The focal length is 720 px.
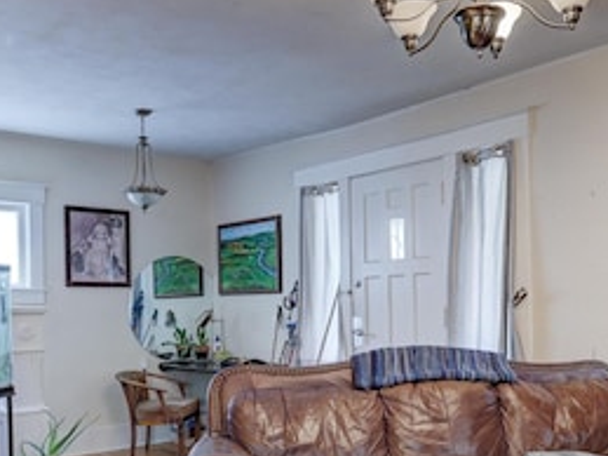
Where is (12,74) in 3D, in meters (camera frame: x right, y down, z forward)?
(-1.61, -0.84, 4.20)

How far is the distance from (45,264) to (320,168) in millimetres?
2252

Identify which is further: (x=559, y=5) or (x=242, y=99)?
(x=242, y=99)

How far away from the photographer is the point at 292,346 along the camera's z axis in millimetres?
5701

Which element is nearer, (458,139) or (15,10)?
(15,10)

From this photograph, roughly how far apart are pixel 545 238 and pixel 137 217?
3487 mm

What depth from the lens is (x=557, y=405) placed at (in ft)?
10.7

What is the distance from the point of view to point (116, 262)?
6056 millimetres

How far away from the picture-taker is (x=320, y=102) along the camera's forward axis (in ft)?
15.8

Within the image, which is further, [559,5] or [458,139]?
[458,139]

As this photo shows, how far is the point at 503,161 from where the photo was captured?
4365mm

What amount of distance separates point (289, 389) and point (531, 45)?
2.21m

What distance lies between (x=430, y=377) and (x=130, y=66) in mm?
2315

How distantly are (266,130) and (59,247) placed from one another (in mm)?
1873

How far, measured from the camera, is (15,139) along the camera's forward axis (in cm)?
562

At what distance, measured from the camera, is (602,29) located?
3691 millimetres

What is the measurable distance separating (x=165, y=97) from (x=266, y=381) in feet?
7.06

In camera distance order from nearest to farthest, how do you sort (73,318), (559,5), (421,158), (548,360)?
(559,5) → (548,360) → (421,158) → (73,318)

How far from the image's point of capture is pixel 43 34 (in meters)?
3.62

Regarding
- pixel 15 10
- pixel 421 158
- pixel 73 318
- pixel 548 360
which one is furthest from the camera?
pixel 73 318

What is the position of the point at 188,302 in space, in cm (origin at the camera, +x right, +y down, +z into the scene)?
(-102, 68, 648)

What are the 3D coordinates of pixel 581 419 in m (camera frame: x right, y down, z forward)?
(1.27, 0.88, 3.21)

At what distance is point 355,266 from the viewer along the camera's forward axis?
5283mm
